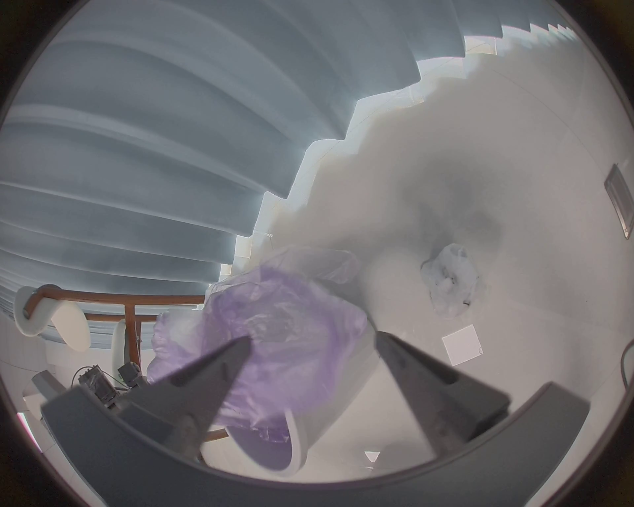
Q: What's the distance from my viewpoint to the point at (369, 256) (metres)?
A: 0.323 metres
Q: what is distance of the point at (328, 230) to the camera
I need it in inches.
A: 15.6 inches
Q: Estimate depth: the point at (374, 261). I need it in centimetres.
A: 31.6 centimetres
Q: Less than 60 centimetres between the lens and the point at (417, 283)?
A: Yes
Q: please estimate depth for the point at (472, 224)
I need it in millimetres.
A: 211 millimetres
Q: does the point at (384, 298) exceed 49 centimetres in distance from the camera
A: No
